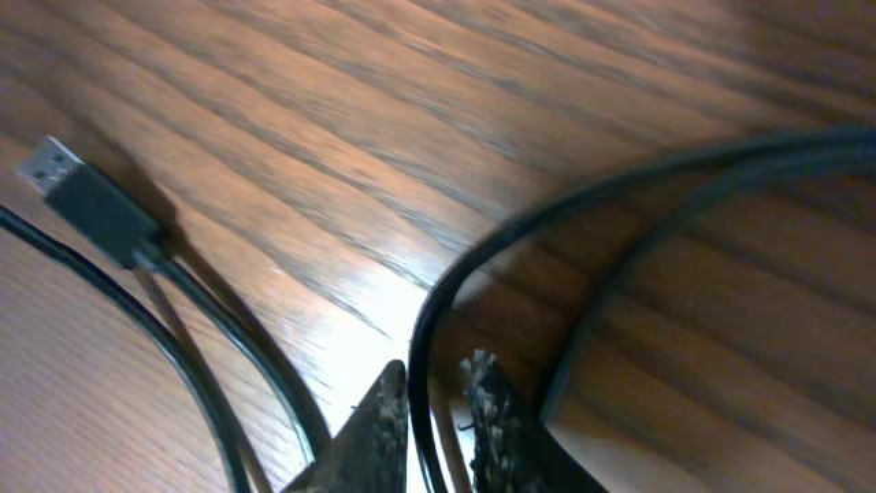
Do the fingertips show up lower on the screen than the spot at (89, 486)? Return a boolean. false
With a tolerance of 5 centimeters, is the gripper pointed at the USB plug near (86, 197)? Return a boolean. false
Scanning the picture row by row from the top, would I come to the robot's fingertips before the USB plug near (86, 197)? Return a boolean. false
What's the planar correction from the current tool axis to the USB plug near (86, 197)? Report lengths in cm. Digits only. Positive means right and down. (-8.8, -3.6)
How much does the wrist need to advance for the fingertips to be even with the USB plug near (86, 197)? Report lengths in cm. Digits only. 3.4
